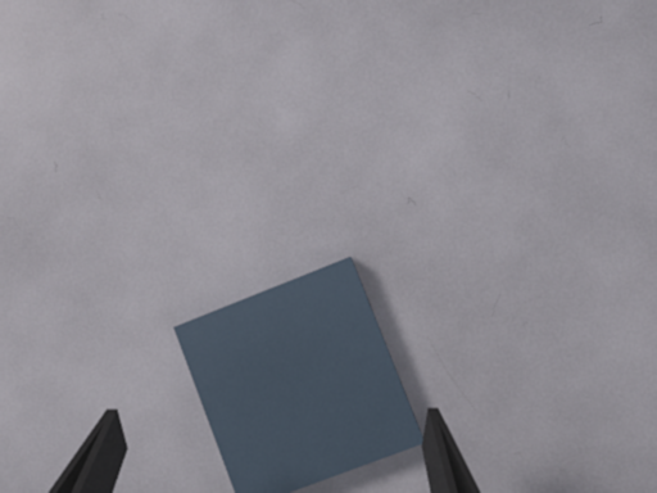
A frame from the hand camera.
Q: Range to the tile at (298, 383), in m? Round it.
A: 0.16m
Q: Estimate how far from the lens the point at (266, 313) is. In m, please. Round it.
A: 0.16m
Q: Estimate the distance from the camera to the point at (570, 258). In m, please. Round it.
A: 0.16m
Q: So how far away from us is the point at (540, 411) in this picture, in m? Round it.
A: 0.16m
